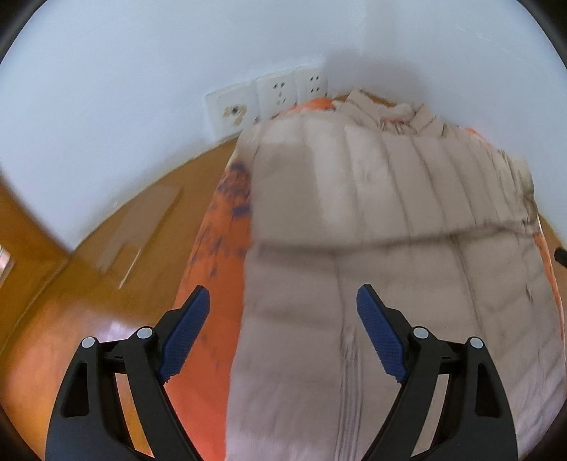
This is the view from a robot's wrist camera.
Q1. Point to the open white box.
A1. I don't see an open white box.

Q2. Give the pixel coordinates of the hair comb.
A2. The camera can't see the hair comb from here.

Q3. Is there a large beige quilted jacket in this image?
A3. Yes.

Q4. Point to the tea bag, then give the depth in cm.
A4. I can't see the tea bag here.

